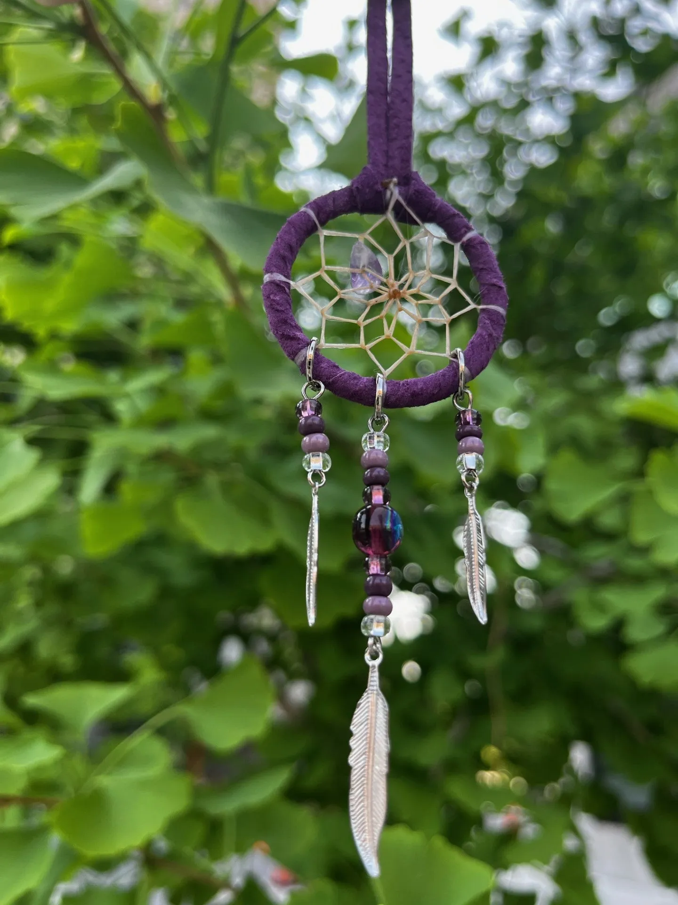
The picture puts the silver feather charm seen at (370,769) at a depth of 14 cm.
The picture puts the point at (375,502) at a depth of 14 cm.
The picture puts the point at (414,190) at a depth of 15 cm.
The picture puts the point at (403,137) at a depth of 15 cm.
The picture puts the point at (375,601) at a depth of 14 cm.
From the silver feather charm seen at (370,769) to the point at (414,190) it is 10 cm.
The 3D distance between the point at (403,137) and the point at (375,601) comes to 8 cm.
